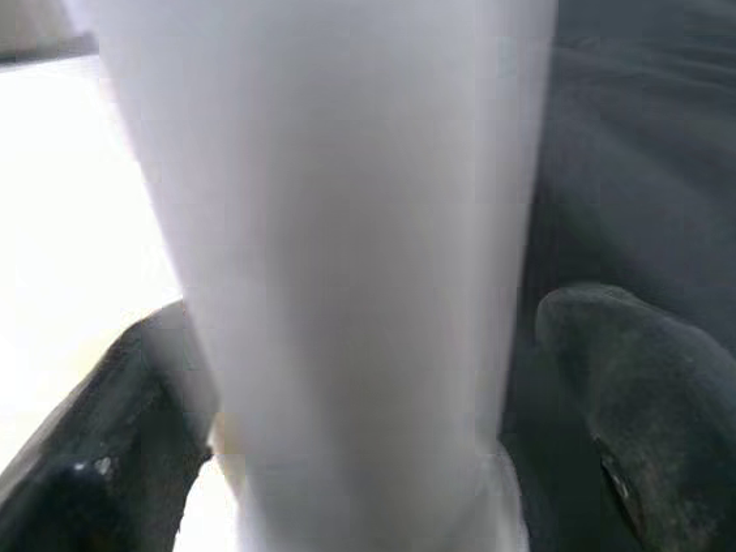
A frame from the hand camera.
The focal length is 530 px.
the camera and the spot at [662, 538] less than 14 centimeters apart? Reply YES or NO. YES
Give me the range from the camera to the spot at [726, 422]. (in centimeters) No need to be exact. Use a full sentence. The spot at [726, 422] lies at roughly 6 centimeters from the camera.
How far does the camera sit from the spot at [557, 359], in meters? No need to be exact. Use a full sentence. From the lens, the spot at [557, 359] is about 0.08 meters away.
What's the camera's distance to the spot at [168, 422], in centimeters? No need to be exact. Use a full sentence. In camera coordinates, the spot at [168, 422] has a depth of 7 centimeters.
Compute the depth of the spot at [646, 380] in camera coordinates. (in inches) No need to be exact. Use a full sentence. The distance between the lens and the spot at [646, 380] is 3 inches.
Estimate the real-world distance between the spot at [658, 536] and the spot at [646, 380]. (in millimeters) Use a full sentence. The spot at [646, 380] lies at a distance from the spot at [658, 536] of about 19 millimeters.
